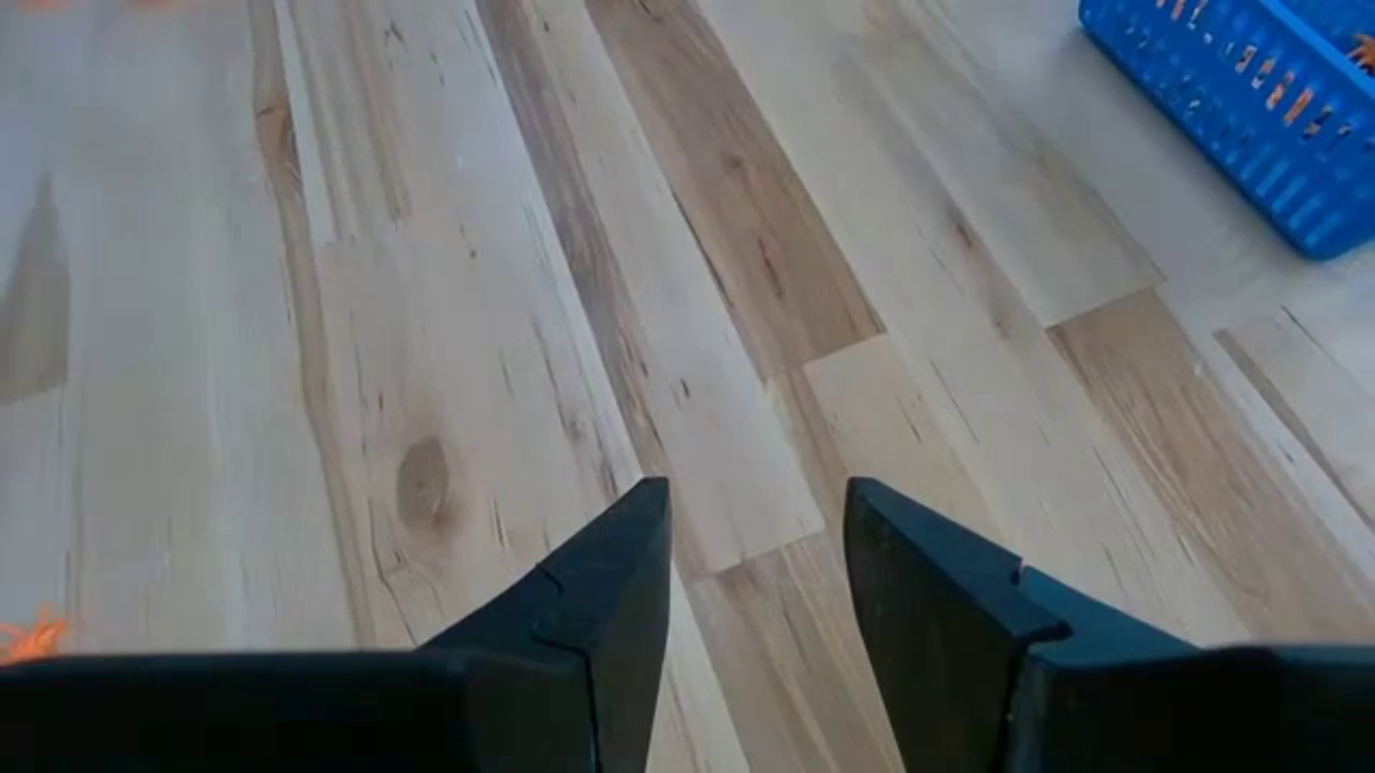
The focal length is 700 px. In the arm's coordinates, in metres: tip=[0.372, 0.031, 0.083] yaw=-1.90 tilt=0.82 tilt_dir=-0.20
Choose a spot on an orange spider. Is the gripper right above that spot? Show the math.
Orange spider: pixel (35, 643)
Where the gripper would land: (786, 598)
Offset right in the picture: about -0.226 m
Offset up in the picture: about -0.011 m
Picture right, in the arm's axes = (cos(yaw), sin(yaw)) = (cos(-1.90), sin(-1.90)) = (-0.323, -0.946)
Picture up, in the arm's axes = (-sin(yaw), cos(yaw)) = (0.946, -0.323)
Move = offset right * picture right + offset up * picture up = -0.226 * (-0.323, -0.946) + (-0.011) * (0.946, -0.323) = (0.063, 0.217) m
New position = tip + move = (0.372, 0.031) + (0.063, 0.217) = (0.435, 0.248) m
Distance to move = sqrt(0.063^2 + 0.217^2) = 0.226 m
Lined up (within 0.02 m)? 0.226 >= 0.02, so no
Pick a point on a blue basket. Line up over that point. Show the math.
Blue basket: pixel (1238, 63)
Where the gripper would land: (786, 598)
Offset right in the picture: about 0.143 m
Offset up in the picture: about 0.145 m
Picture right, in the arm's axes = (cos(yaw), sin(yaw)) = (cos(-1.90), sin(-1.90)) = (-0.323, -0.946)
Picture up, in the arm's axes = (-sin(yaw), cos(yaw)) = (0.946, -0.323)
Move = offset right * picture right + offset up * picture up = 0.143 * (-0.323, -0.946) + 0.145 * (0.946, -0.323) = (0.091, -0.182) m
New position = tip + move = (0.372, 0.031) + (0.091, -0.182) = (0.463, -0.151) m
Distance to move = sqrt(0.091^2 + (-0.182)^2) = 0.203 m
Lined up already (within 0.02 m)? 0.203 >= 0.02, so no
